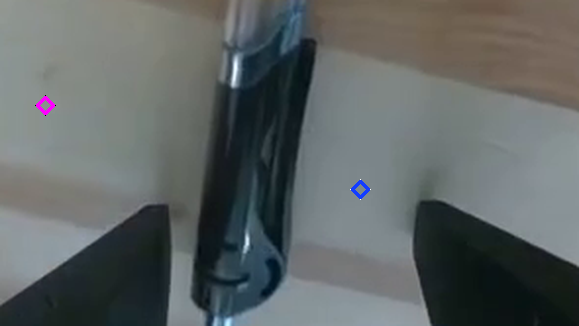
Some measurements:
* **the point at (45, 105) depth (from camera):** 0.102 m
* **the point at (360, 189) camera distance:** 0.112 m
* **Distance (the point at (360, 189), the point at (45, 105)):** 0.055 m
